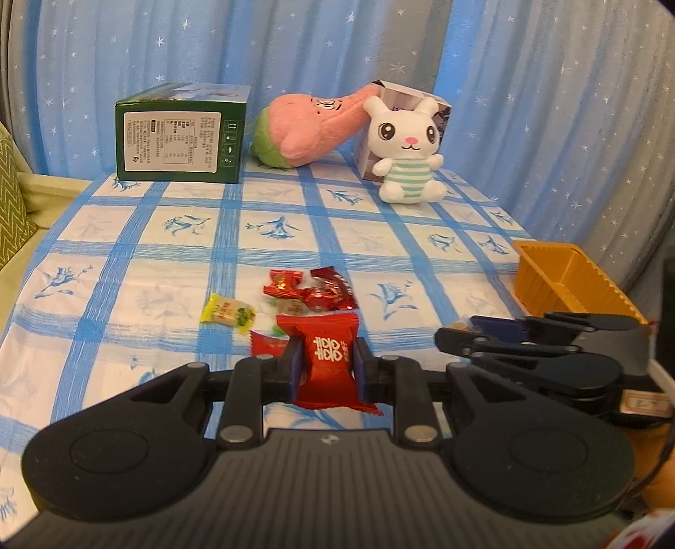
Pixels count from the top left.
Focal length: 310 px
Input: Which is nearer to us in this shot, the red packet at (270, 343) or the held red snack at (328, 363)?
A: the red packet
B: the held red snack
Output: B
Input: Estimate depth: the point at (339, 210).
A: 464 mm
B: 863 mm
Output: A
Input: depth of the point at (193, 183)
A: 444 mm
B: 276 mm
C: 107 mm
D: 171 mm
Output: A
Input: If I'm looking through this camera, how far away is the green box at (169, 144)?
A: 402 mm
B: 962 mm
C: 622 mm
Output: A
